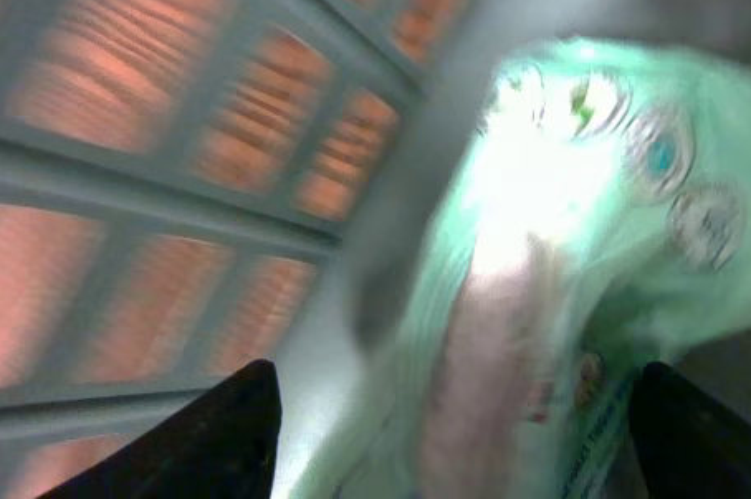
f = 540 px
Operator: What planar nudge makes the fingers point straight at the mint-green crinkled plastic packet?
[A] left 3.0 centimeters, then down 2.8 centimeters
[B] left 3.0 centimeters, then up 2.8 centimeters
[C] right 3.0 centimeters, then up 2.8 centimeters
[D] right 3.0 centimeters, then down 2.8 centimeters
Robot: [C] right 3.0 centimeters, then up 2.8 centimeters
